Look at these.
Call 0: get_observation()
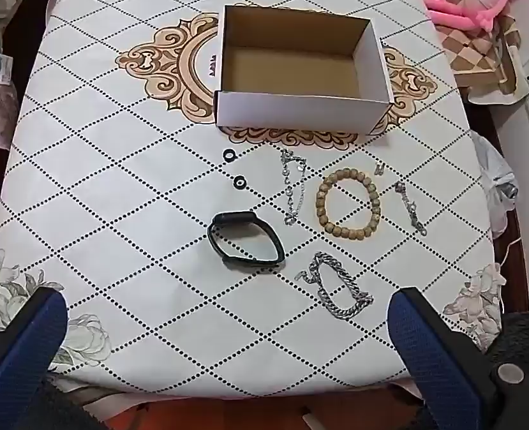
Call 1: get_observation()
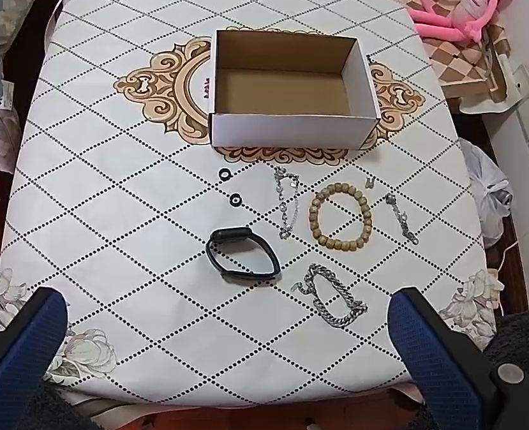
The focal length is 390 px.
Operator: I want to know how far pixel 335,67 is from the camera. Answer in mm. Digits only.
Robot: 482
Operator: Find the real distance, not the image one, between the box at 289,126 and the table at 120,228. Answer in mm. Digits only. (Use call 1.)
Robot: 209
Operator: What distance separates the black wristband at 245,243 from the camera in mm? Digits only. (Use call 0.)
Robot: 387
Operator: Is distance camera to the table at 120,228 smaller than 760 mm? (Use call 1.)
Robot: Yes
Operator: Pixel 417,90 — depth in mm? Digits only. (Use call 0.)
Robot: 473
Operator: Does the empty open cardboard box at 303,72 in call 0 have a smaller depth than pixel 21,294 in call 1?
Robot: No
